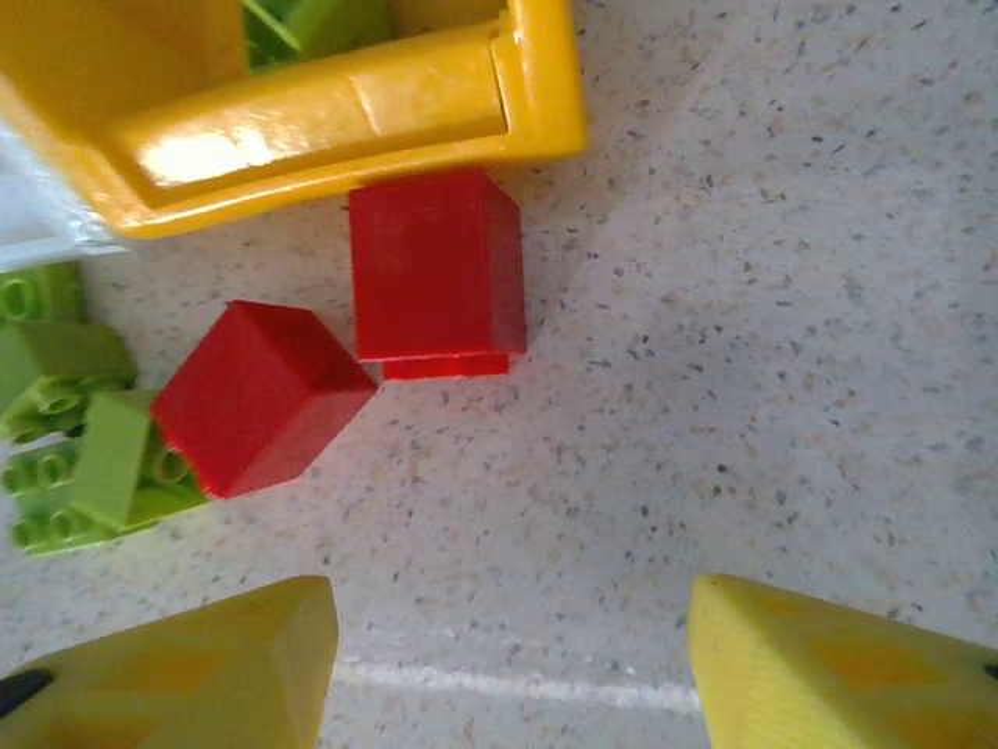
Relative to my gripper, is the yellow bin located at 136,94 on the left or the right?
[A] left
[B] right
A
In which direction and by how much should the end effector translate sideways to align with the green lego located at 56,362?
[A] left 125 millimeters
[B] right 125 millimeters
A
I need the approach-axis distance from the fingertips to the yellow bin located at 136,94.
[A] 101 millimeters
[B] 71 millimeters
A
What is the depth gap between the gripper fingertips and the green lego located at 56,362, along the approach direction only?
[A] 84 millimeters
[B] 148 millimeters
A
